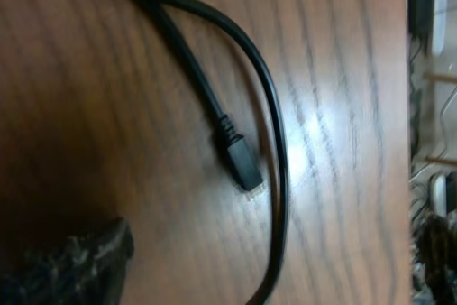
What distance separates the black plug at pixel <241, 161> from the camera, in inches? about 4.4 inches
